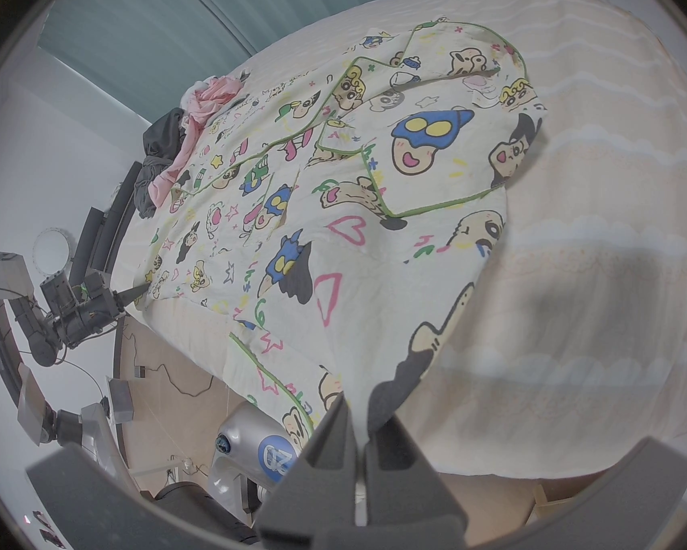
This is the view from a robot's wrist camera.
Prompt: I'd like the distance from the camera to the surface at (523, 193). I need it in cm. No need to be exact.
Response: 10 cm.

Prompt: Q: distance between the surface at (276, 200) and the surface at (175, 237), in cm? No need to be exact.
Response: It's about 25 cm.

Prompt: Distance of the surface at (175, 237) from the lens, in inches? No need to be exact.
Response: It's roughly 12 in from the lens.

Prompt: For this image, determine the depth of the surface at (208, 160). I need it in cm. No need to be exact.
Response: Estimated at 32 cm.

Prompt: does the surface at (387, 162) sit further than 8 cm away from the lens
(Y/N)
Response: Y.

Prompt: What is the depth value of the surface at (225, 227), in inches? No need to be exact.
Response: Close to 9 in.

